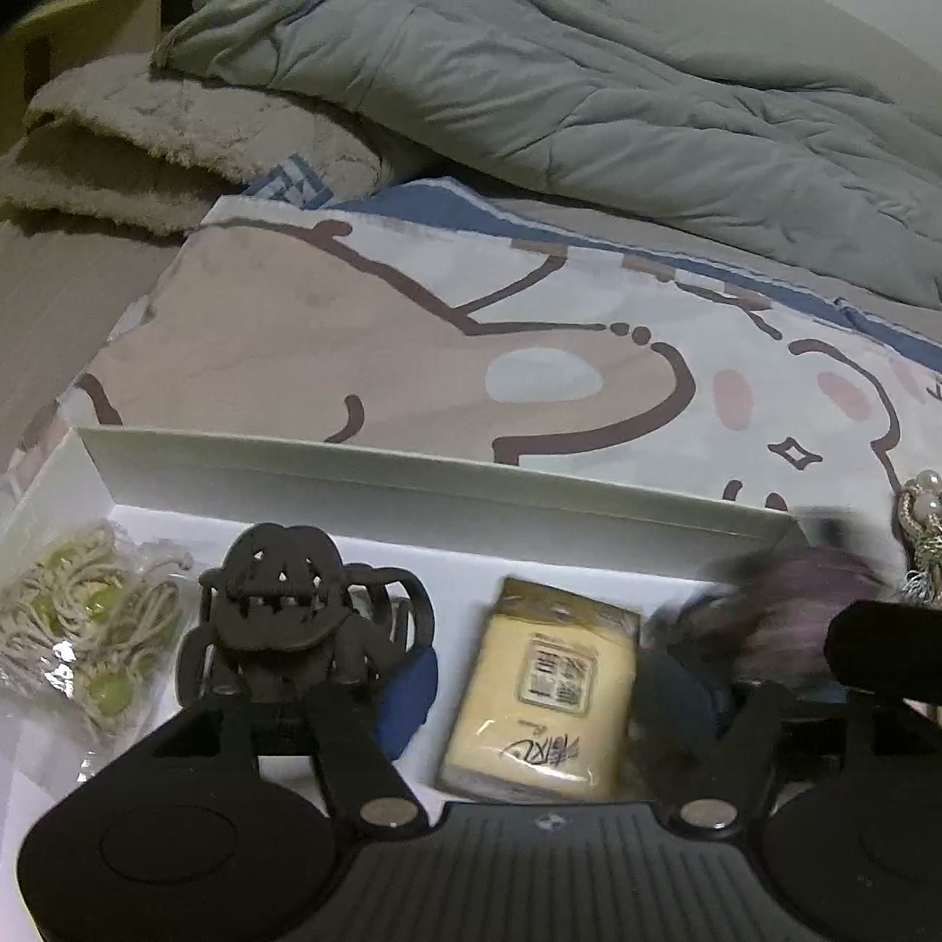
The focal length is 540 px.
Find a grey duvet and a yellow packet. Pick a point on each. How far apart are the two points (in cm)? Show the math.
Grey duvet: pixel (623, 123), depth ≈ 42.9 cm
Yellow packet: pixel (547, 695), depth ≈ 16.4 cm
Offset across the image ≈ 46.7 cm
Depth offset = 42.9 − 16.4 = 26.5 cm
Total distance = √(offset across the image² + depth offset²) = √(46.7² + 26.5²) = 53.7 cm
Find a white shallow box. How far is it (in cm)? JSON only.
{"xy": [435, 482], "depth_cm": 19.4}
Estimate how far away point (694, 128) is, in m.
0.458
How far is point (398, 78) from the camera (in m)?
0.334
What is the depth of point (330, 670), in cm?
14.7
